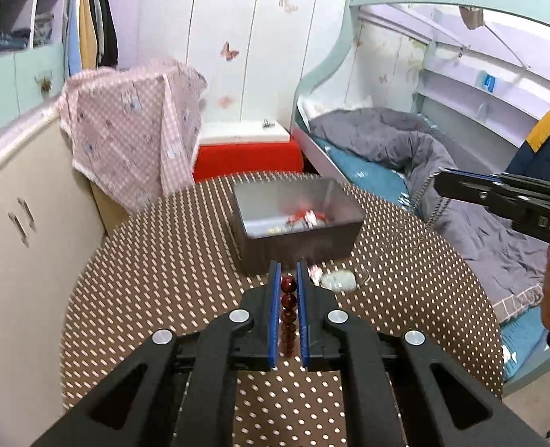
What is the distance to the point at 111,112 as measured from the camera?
0.742 m

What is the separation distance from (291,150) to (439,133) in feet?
3.235

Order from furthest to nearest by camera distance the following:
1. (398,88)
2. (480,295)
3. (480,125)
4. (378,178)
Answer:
(398,88) → (480,125) → (378,178) → (480,295)

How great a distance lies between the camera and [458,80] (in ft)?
4.134

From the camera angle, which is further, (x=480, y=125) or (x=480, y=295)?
(x=480, y=125)

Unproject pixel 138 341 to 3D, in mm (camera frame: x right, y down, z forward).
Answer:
(-137, 119, 201)

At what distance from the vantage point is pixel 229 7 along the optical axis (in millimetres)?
1083

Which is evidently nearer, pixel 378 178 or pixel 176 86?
pixel 176 86

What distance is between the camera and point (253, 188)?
1.022 ft

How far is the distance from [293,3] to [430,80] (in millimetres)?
1319

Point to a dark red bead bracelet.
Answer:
(288, 303)

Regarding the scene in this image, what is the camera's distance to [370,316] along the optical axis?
0.251 meters

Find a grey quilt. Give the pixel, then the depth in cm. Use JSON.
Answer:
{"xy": [428, 147], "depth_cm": 93.5}

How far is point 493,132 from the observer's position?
1.126 metres

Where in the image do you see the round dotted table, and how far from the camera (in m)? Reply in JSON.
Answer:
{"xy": [158, 280], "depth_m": 0.262}

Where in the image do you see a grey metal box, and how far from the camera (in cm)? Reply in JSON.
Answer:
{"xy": [299, 220], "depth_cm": 36.3}

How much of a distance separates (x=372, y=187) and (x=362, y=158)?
10.84 inches

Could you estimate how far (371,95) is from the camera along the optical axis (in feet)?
5.589

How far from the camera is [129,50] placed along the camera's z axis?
1028mm

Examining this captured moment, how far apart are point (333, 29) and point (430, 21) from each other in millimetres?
703

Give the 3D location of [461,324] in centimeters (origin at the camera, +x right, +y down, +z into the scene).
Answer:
(23.6, 13.6, 23.4)
